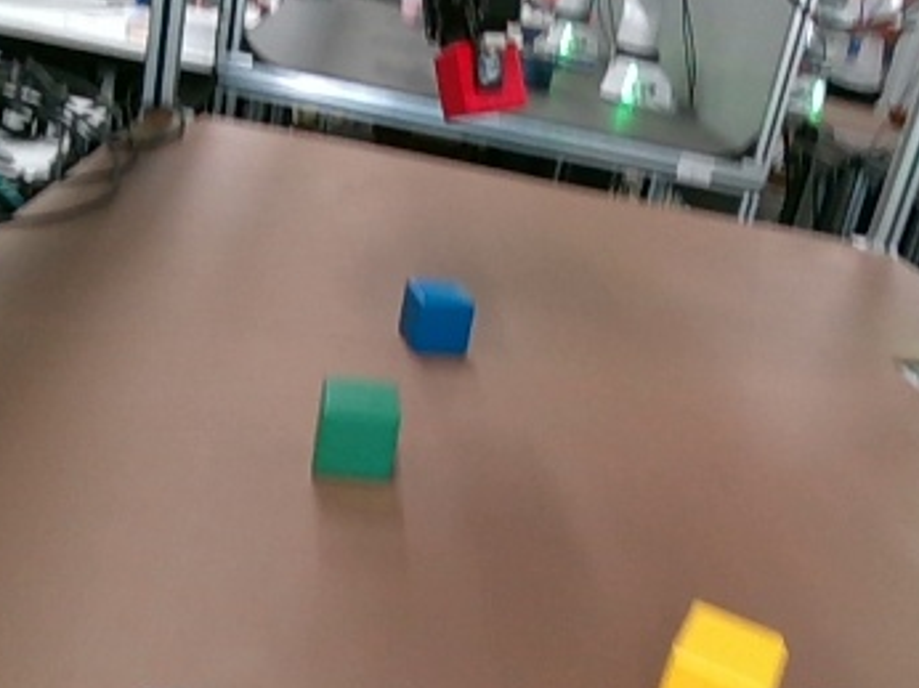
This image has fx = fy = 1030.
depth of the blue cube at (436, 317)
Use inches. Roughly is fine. Approx. 35 in.
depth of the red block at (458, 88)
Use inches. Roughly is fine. Approx. 28 in.
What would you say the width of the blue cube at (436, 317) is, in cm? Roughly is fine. Approx. 7 cm.
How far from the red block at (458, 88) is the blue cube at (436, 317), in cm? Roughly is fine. Approx. 24 cm.
